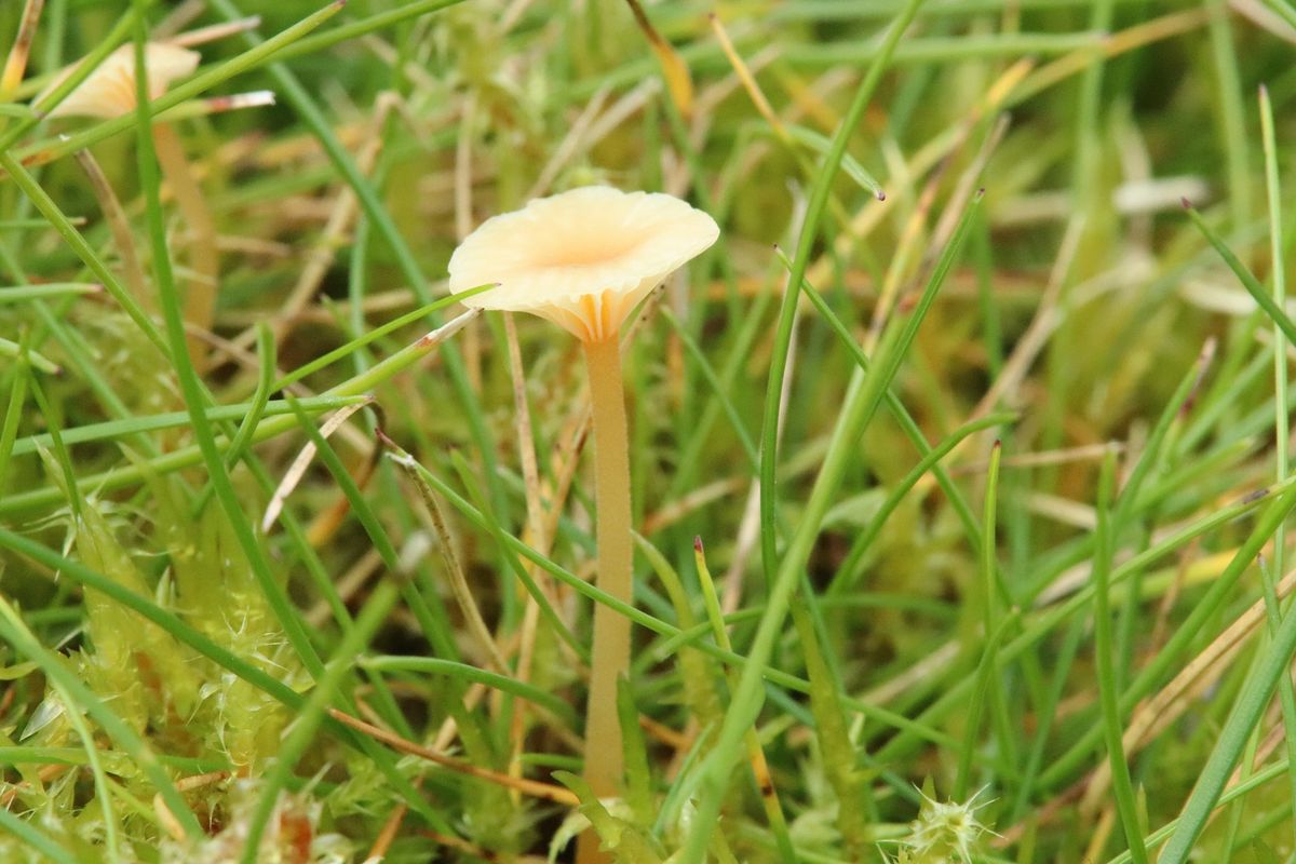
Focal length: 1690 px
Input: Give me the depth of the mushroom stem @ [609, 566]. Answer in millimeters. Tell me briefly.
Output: The camera is separated from the mushroom stem @ [609, 566] by 77 millimeters.
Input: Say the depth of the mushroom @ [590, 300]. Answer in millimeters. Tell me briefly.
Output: The distance between the lens and the mushroom @ [590, 300] is 72 millimeters.
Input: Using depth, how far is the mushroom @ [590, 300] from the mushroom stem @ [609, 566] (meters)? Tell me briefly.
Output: Measured in 3D, the distance from the mushroom @ [590, 300] to the mushroom stem @ [609, 566] is 0.013 meters.
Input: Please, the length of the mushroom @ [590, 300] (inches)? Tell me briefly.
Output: Taking its longest dimension, the mushroom @ [590, 300] measures about 1.2 inches.
